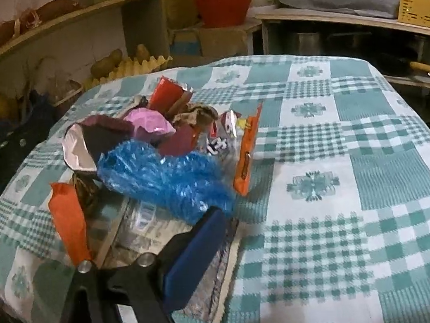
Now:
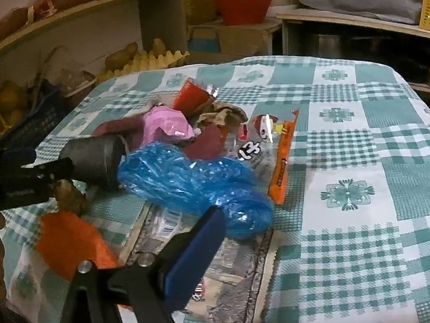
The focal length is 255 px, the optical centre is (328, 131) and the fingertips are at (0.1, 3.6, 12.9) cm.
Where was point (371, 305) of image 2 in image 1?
[332, 294]
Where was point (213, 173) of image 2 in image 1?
[180, 167]
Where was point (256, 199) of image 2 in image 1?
[218, 190]
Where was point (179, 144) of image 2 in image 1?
[155, 143]
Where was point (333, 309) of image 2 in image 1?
[293, 296]
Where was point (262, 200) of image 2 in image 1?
[225, 192]
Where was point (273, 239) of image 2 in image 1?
[238, 230]
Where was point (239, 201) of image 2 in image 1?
[201, 191]
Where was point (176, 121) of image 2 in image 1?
[155, 119]
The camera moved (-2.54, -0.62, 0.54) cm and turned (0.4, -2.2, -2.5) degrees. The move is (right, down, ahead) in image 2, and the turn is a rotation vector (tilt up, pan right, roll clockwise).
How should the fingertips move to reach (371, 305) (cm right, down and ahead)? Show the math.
Same point in image 1: (332, 294)
Lens distortion: too large to triangulate
Depth by eye ≈ 14.0 cm
Right of the camera ≈ 2.8 cm
Down from the camera ≈ 11.6 cm
Offset = (right, down, depth) − fingertips = (2.8, 11.6, 14.0) − (0.1, 3.6, 12.9) = (2.7, 8.0, 1.1) cm
Between the fingers? no
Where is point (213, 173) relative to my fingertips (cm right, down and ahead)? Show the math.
Same point in image 1: (180, 167)
Lens distortion: too large to triangulate
Depth by eye ≈ 16.5 cm
Right of the camera ≈ -8.1 cm
Down from the camera ≈ 3.0 cm
Offset = (right, down, depth) − fingertips = (-8.1, 3.0, 16.5) − (0.1, 3.6, 12.9) = (-8.2, -0.6, 3.6) cm
Between the fingers? no
